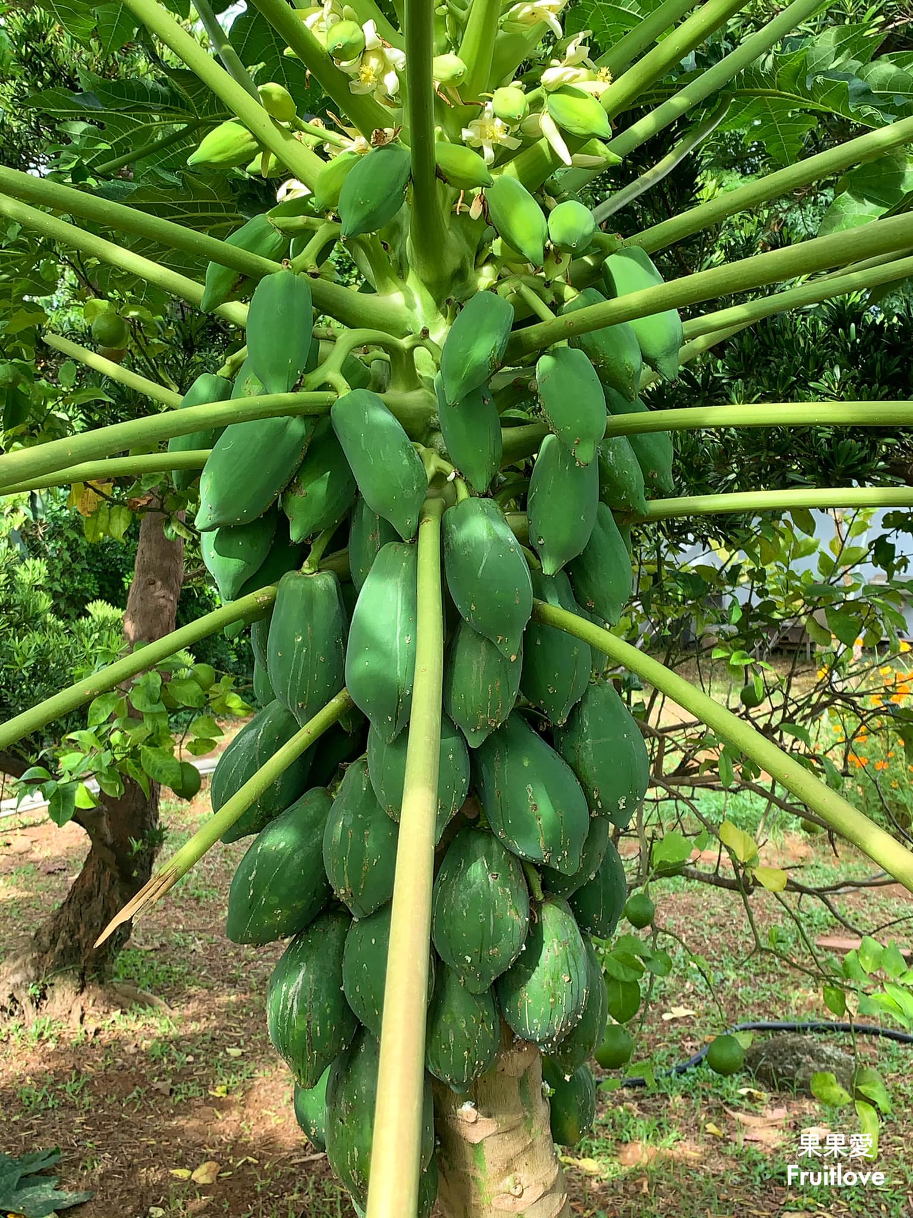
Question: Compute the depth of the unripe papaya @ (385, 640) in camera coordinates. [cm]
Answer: approximately 135.0 cm

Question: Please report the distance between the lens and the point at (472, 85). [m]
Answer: approximately 1.488 m

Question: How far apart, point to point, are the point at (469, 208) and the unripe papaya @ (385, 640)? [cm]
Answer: approximately 46.4 cm

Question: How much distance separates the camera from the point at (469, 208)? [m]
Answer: approximately 1.499 m

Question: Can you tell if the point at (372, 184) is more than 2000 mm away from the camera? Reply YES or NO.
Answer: NO

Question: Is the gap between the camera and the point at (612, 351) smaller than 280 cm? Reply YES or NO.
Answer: YES

